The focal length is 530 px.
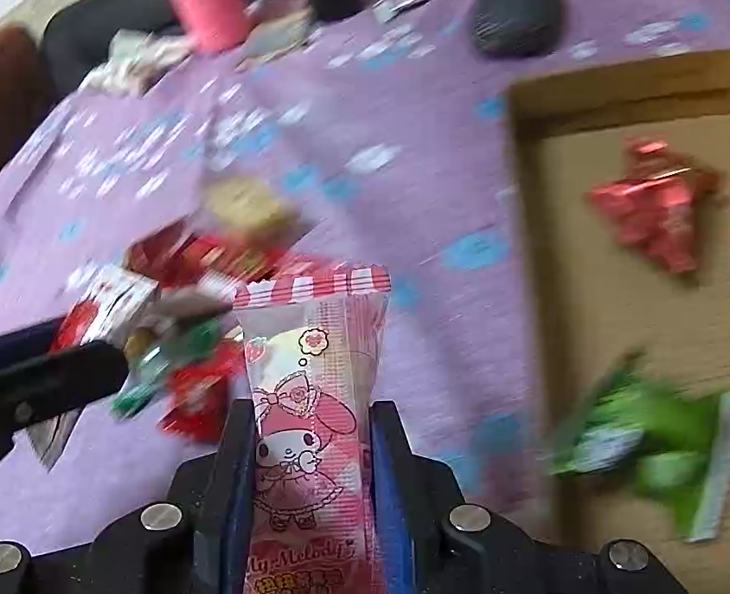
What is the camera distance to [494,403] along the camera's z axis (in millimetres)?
195

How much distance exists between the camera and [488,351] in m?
0.21

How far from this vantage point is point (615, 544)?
0.07 metres

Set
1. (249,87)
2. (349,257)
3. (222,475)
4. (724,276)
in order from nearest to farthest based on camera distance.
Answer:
(222,475) < (724,276) < (349,257) < (249,87)

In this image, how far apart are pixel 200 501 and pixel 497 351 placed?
0.15m

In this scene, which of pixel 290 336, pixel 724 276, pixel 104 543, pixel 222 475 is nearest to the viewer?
pixel 104 543

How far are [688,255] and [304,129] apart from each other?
0.28 metres

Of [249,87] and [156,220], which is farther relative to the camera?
[249,87]

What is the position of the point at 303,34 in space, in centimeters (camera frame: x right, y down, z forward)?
(-6.3, -28.7, 52.9)

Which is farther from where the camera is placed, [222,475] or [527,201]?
[527,201]

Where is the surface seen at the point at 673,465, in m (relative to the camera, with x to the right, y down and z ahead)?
(0.091, 0.049, 0.131)

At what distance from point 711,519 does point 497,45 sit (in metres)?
0.33

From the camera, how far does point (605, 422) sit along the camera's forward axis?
14.2cm

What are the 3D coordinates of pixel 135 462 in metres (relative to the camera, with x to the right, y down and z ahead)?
(-0.105, 0.078, 0.222)

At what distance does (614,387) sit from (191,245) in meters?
0.24

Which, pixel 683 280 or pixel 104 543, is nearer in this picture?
pixel 104 543

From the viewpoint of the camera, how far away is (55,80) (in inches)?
58.74

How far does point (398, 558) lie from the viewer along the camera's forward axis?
81 millimetres

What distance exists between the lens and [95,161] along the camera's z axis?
498 millimetres

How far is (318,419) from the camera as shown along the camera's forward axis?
115 mm

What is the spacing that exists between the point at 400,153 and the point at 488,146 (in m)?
0.06

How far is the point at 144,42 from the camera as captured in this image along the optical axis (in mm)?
656

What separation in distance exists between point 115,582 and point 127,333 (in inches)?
4.35
